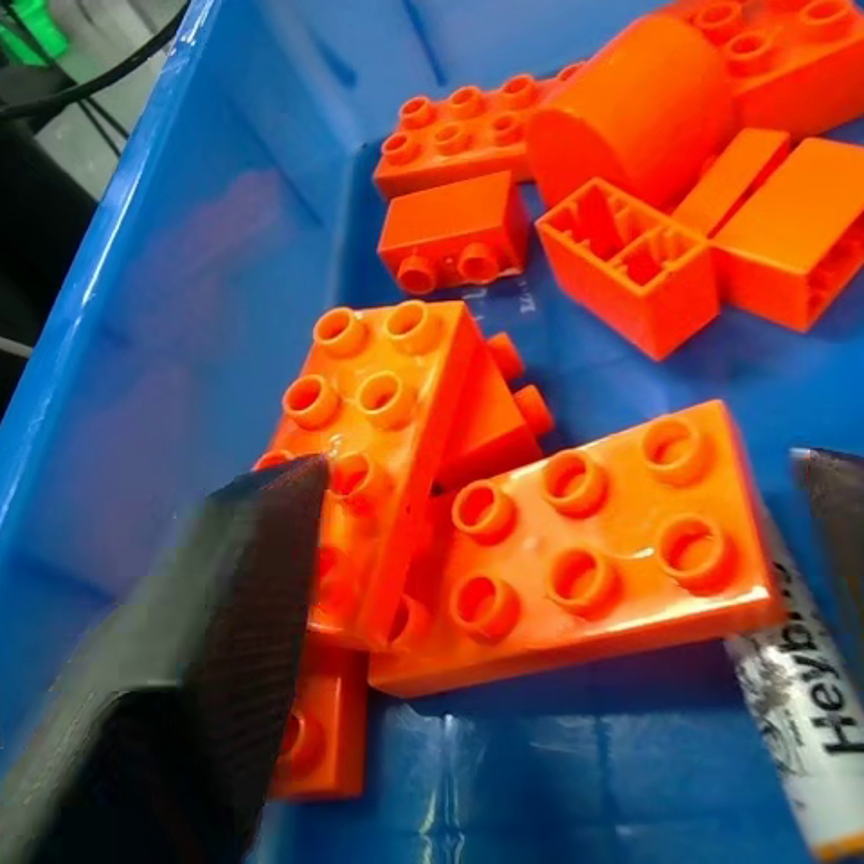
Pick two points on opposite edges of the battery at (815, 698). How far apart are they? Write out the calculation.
Actual span ≈ 1.3 cm
Endpoints: (759, 728), (848, 681)
Apparent span = √((848 − 759)² + (728 − 681)²) = 101 px
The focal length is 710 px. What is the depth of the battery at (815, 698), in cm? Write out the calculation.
Distance from the camera = focal length × actual span / apparent span = 710 × 1.3 / 101 = 9.1 cm
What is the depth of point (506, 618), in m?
0.101
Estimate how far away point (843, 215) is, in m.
0.125
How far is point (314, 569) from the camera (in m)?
0.093
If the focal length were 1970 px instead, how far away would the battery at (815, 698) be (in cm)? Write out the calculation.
Distance from the camera = focal length × actual span / apparent span = 1970 × 1.3 / 101 = 25.4 cm
